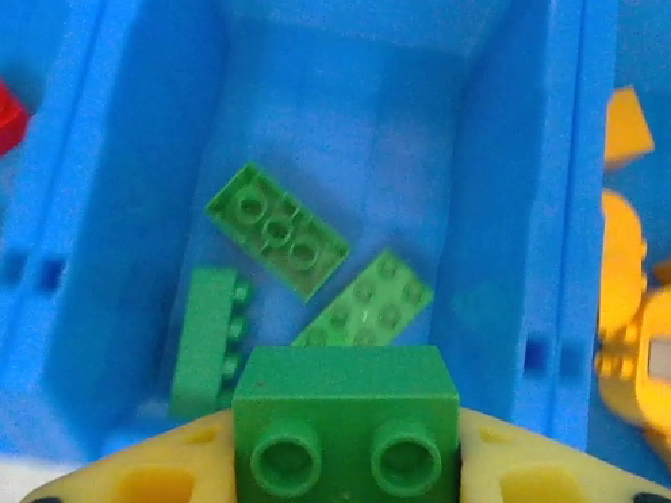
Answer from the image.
Prompt: Between the green brick at [346, 434] and the spot at pixel [245, 130], which is at greater depth?
Response: The spot at pixel [245, 130] is the farther one.

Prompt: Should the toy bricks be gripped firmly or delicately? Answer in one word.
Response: Firmly

Prompt: How far apart, point to point, are the tray at [355, 64] and the green brick at [346, 434]?
Response: Roughly 9.4 in in a straight line.

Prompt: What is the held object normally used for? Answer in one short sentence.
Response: It is a toy brick used for building things.

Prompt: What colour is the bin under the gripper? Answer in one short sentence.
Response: The bin is blue.

